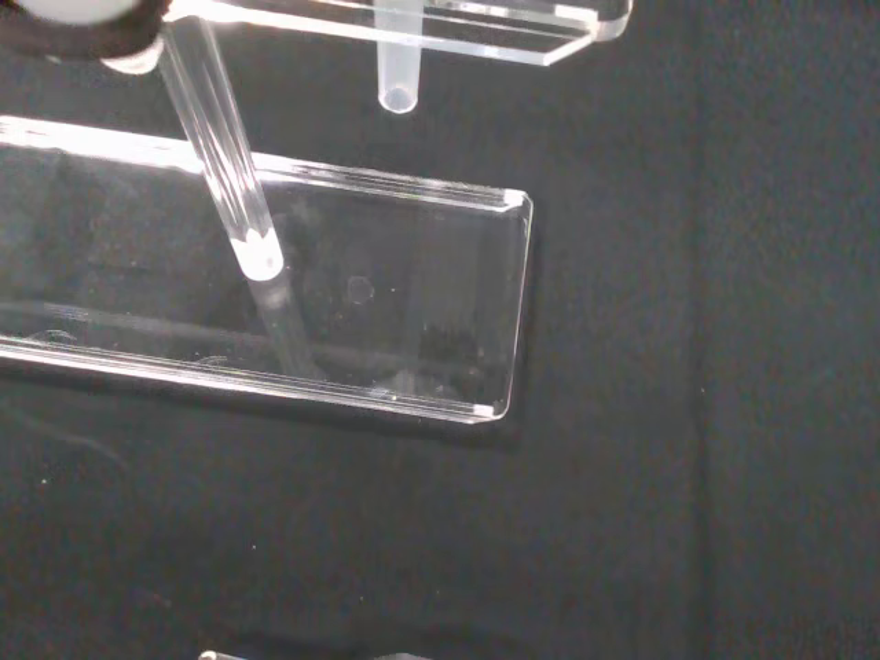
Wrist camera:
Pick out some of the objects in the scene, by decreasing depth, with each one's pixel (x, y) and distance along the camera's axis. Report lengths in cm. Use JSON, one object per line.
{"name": "clear plastic tray", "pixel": [393, 293], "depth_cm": 32.1}
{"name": "translucent plastic tube", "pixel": [194, 73], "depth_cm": 21.4}
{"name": "translucent plastic tube", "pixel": [398, 65], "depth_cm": 20.1}

